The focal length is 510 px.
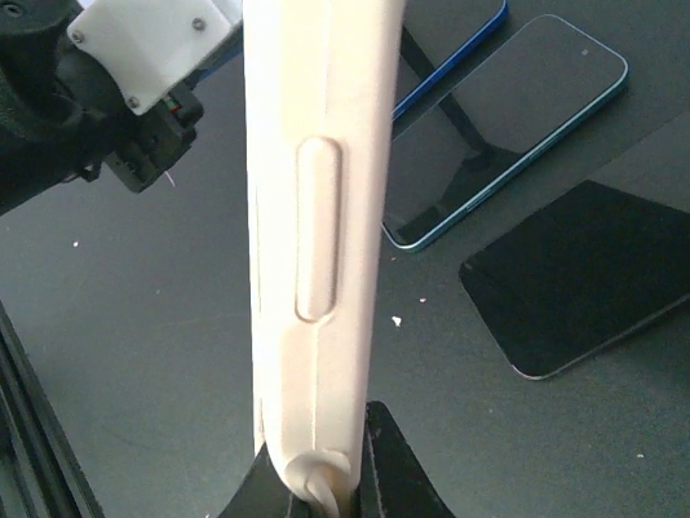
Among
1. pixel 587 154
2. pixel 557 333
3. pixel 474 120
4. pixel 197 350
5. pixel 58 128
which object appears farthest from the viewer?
pixel 197 350

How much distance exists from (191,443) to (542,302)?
0.229 meters

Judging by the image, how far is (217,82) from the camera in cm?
45.6

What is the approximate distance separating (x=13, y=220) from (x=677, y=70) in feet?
2.176

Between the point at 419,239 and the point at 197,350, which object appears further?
the point at 197,350

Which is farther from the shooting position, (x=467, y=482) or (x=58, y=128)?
(x=467, y=482)

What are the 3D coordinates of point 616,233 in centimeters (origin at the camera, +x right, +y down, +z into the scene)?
(12.1, -1.2, 23.0)

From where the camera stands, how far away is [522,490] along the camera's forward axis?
218 millimetres

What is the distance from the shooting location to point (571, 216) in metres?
0.244

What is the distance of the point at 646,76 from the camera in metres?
0.254

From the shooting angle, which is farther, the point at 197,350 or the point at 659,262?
the point at 197,350

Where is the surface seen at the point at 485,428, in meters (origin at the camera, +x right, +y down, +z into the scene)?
(0.064, 0.077, 0.234)

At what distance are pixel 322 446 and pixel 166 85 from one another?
218 mm

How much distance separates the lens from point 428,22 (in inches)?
13.17

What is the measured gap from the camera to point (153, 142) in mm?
263

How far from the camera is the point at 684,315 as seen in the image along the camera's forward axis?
211 mm

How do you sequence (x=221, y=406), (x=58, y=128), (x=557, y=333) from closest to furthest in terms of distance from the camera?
(x=58, y=128) → (x=557, y=333) → (x=221, y=406)

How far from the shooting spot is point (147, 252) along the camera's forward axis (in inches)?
16.52

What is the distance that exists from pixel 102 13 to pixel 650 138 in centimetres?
25.5

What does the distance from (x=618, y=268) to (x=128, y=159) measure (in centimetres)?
25.2

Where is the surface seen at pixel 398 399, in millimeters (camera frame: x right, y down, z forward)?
(27, 72, 261)

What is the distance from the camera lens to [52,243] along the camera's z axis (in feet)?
1.693

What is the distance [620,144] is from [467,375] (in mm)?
134
